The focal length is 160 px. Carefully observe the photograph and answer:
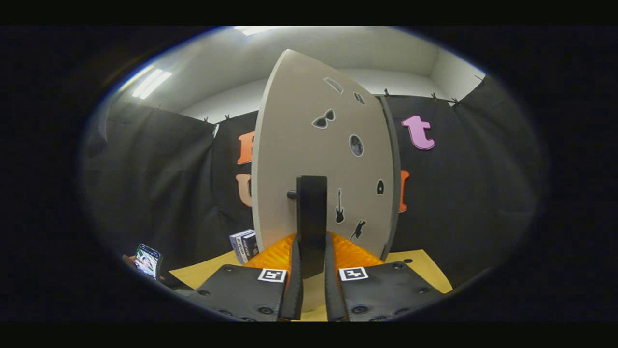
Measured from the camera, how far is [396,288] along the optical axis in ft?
0.17

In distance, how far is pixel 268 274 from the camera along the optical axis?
71 mm

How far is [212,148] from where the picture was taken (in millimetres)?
1279

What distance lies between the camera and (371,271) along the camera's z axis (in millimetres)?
70

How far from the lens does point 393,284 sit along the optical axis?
54 mm

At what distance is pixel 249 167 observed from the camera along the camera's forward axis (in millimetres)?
1098
